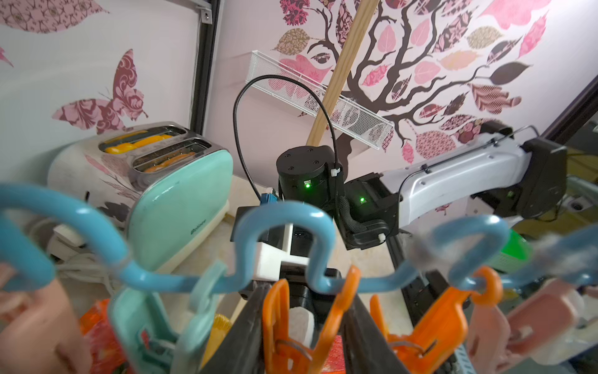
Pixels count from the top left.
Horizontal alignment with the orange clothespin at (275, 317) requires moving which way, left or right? Left.
